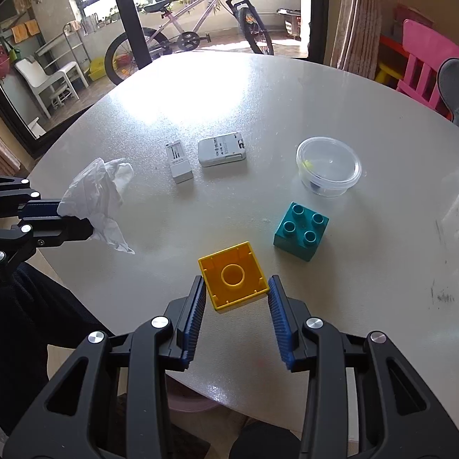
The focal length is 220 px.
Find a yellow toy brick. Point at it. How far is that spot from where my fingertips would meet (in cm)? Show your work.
Where the fingertips would meet: at (237, 288), depth ≈ 12.9 cm
Yellow toy brick: at (232, 273), depth ≈ 12.0 cm
Ahead = object depth - fingertip depth = 12.0 - 12.9 = -0.9 cm
Right of the fingertips ≈ -0.3 cm
Down from the fingertips ≈ -1.2 cm
Distance = sqrt(ahead^2 + right^2 + down^2) = sqrt((-0.9)^2 + (-0.3)^2 + (-1.2)^2) = 1.5 cm
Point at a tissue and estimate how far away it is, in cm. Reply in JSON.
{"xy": [93, 196], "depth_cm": 10.5}
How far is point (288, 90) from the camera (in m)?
0.27
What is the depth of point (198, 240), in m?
0.17
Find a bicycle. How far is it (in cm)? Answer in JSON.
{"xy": [120, 66], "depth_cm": 105.3}
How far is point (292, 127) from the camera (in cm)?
22.8
